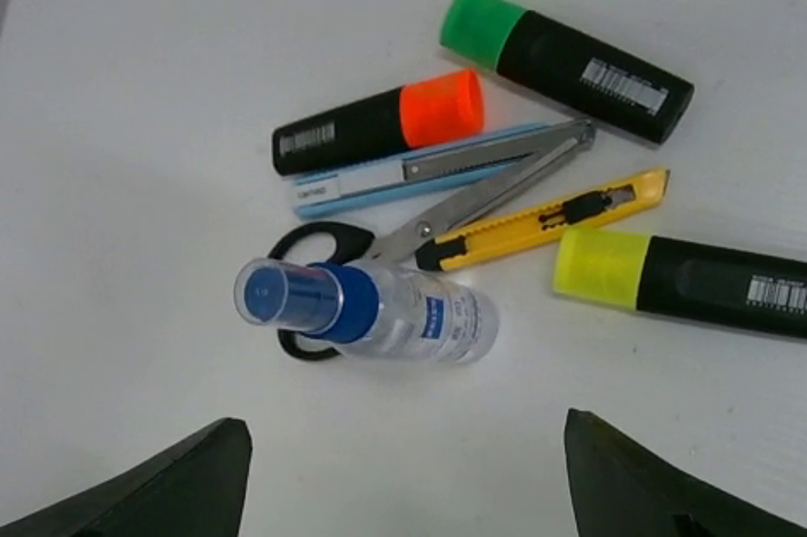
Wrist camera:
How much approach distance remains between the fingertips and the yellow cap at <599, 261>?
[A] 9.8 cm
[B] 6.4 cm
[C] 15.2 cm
[A]
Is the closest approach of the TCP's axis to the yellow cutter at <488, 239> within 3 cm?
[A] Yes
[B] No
[B]
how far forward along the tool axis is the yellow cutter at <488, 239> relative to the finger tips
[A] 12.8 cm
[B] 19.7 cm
[A]
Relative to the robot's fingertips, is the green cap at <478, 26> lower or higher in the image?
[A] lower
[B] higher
[B]
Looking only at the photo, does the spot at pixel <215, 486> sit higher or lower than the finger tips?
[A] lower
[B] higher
[A]
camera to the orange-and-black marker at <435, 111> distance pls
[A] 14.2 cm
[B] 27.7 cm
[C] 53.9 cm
[B]
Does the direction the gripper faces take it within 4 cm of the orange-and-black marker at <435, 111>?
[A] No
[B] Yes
[B]
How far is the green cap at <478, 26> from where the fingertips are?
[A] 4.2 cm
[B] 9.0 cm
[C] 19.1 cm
[C]
